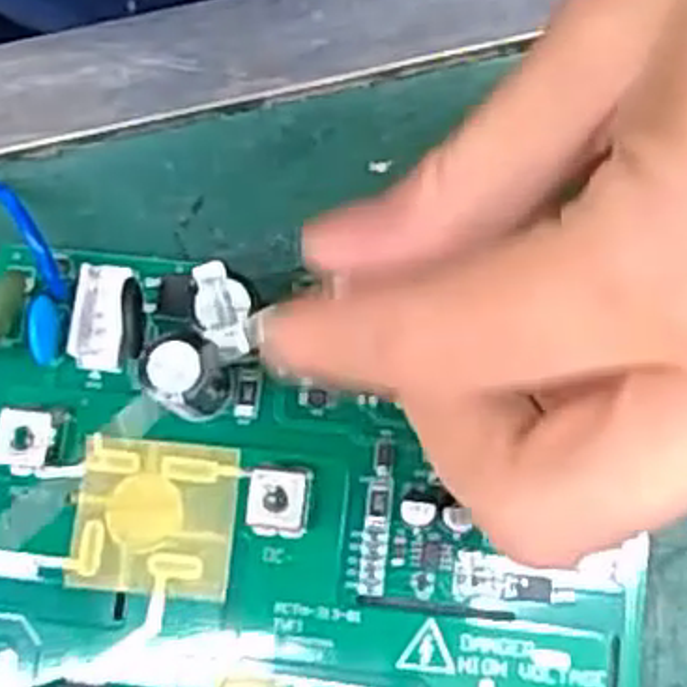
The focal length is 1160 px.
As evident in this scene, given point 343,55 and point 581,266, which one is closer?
point 581,266

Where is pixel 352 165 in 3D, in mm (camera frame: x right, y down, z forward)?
(2, -37, 238)

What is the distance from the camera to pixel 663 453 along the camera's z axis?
0.464 ft

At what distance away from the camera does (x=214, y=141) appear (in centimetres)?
24.0

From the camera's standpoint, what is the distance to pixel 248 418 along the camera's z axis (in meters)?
0.225

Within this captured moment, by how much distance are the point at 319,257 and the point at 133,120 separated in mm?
73

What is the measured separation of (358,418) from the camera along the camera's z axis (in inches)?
8.77

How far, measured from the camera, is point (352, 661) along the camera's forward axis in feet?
0.707

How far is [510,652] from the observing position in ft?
0.704

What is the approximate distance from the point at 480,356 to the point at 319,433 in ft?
0.270

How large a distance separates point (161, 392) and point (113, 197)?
0.179 ft

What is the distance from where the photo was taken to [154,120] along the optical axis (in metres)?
0.235

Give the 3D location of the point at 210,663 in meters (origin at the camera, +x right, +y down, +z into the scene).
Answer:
(-0.024, 0.057, 0.217)

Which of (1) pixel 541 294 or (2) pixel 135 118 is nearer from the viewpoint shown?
(1) pixel 541 294

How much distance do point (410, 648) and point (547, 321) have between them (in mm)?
97

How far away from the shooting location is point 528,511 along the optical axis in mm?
154

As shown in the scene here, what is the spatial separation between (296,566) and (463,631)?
3.3 centimetres

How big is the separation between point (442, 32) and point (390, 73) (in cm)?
1.4

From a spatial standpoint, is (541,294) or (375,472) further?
(375,472)

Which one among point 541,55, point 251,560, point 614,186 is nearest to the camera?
point 614,186

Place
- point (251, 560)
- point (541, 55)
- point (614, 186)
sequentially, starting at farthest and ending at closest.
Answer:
point (251, 560) → point (541, 55) → point (614, 186)

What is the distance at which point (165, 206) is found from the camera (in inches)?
9.43

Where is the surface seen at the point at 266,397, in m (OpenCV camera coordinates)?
(-0.014, 0.010, 0.225)
